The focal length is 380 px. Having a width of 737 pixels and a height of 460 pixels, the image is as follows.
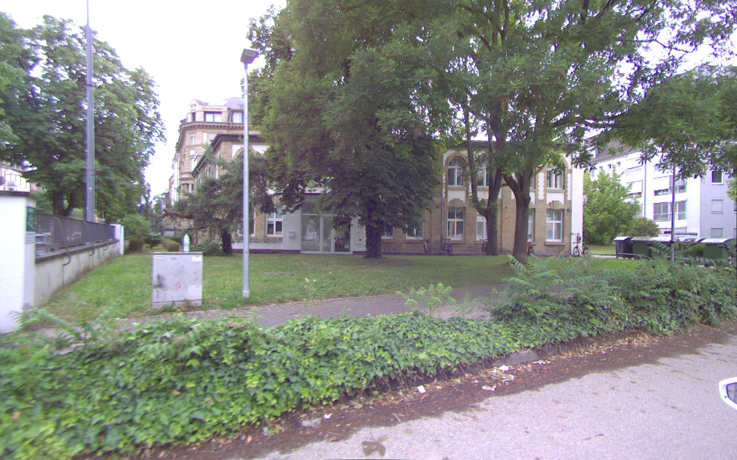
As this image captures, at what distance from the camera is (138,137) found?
97.1 ft

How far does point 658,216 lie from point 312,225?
45.1 metres

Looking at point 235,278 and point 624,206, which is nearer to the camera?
point 235,278

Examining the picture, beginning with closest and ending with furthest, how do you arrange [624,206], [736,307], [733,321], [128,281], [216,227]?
1. [733,321]
2. [736,307]
3. [128,281]
4. [216,227]
5. [624,206]

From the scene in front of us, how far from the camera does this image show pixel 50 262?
7.10m

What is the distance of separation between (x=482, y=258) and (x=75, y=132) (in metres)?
26.4

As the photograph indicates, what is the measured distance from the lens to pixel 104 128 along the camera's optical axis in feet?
79.6

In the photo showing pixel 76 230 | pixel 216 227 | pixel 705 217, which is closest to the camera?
pixel 76 230

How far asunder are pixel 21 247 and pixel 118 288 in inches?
109

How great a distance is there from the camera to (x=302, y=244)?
26205 mm

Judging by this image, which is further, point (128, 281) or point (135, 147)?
point (135, 147)

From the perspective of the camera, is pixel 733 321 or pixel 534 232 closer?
pixel 733 321

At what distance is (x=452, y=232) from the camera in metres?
26.8

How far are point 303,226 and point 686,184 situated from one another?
44.9 m

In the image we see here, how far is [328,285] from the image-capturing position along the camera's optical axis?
28.5ft

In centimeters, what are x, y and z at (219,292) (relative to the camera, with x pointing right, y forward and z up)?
(-306, 760, -116)

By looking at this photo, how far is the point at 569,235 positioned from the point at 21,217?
28794 mm

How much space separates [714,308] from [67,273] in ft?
43.3

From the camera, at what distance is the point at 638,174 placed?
5010 cm

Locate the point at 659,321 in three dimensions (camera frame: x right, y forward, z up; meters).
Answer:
(4.51, 5.91, -1.33)

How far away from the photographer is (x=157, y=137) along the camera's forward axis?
33.7 meters

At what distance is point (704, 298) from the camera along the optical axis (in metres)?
6.79

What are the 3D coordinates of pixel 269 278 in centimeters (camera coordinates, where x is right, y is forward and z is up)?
(-258, 957, -112)
